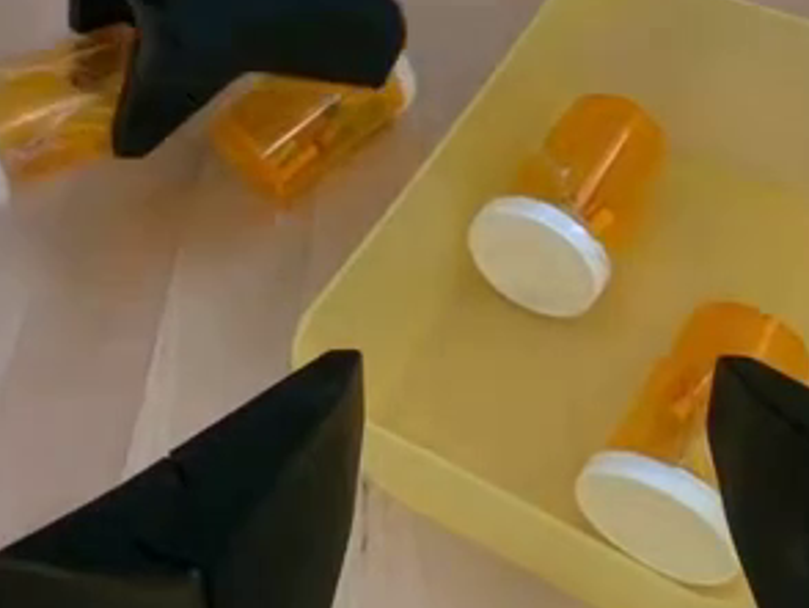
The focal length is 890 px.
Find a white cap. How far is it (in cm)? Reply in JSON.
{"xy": [540, 254], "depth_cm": 27.6}
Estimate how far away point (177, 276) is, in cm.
31.3
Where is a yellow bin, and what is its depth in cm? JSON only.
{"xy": [802, 111], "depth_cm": 30.3}
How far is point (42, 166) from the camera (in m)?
0.293
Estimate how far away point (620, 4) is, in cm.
30.7
